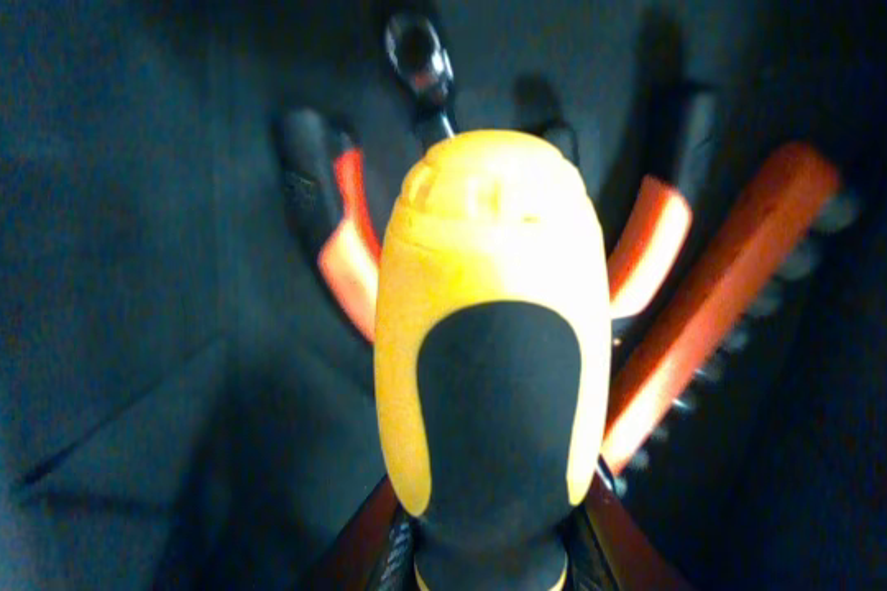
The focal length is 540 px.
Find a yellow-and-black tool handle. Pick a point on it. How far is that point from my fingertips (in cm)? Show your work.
Where the fingertips would meet: at (490, 485), depth ≈ 9.5 cm
Yellow-and-black tool handle: at (491, 334), depth ≈ 5.6 cm
Forward = object depth - fingertip depth = 5.6 - 9.5 = -3.9 cm
Right of the fingertips ≈ 0.1 cm
Down from the fingertips ≈ -3.0 cm
Distance = √(forward² + right² + down²) = √((-3.9)² + 0.1² + (-3.0)²) = 4.9 cm
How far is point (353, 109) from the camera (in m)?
0.140
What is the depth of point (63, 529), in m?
0.104
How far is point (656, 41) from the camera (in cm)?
13.5
